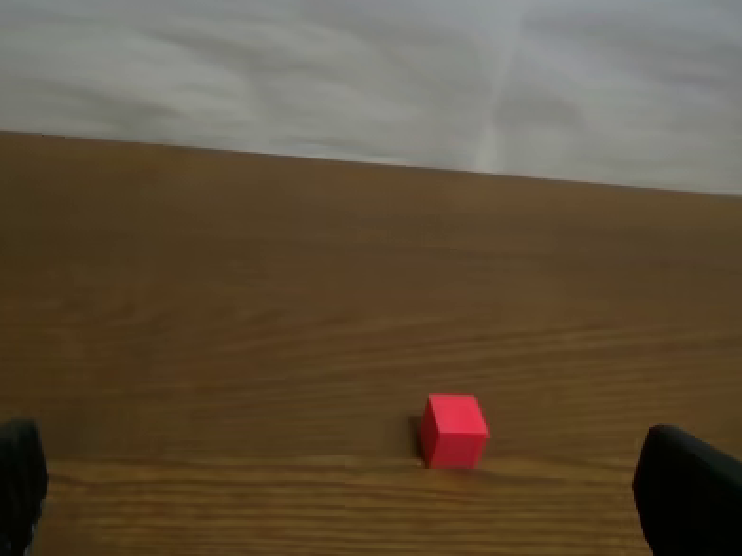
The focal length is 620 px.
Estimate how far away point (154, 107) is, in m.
0.618
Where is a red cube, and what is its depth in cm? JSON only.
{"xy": [452, 426], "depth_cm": 31.2}
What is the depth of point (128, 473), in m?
0.290
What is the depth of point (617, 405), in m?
0.383
